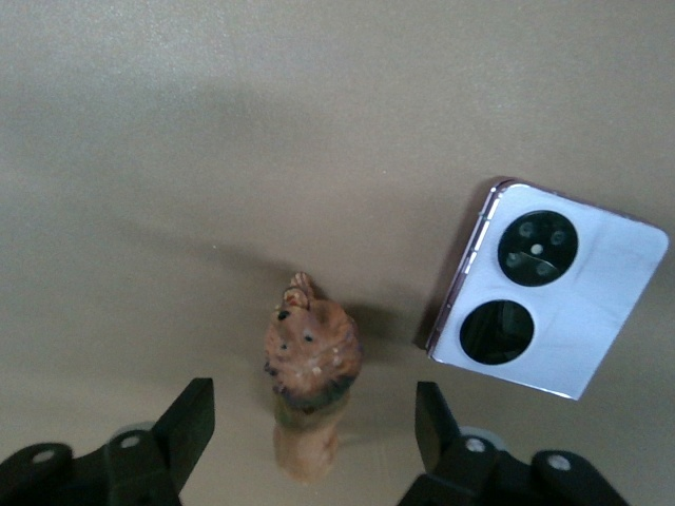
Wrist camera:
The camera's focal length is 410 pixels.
[request] Along the gripper's forward direction, how far do the fingertips have left to the phone?
[reply] 0.7 centimeters.
[request] Quick one: lateral offset from the jaws to the phone?
(A) 9.7 centimeters to the left
(B) 9.7 centimeters to the right
[reply] B
[request] How far are the fingers' ends from the tiny orange-brown lion statue?
(A) 11.1 centimeters
(B) 5.9 centimeters
[reply] B
